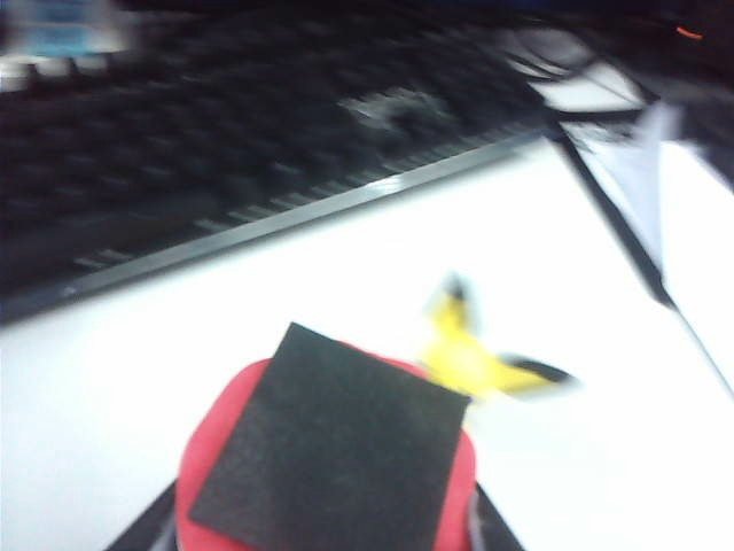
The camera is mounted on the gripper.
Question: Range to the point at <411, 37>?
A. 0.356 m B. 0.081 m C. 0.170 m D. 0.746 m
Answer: A

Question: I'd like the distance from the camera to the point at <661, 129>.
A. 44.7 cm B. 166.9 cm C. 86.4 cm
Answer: A

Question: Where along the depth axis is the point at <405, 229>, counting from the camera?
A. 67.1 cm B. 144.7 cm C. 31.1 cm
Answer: C

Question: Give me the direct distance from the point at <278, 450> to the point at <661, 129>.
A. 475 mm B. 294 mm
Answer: A

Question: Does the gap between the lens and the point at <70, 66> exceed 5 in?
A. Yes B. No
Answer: A

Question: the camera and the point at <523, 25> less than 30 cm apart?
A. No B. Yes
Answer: A

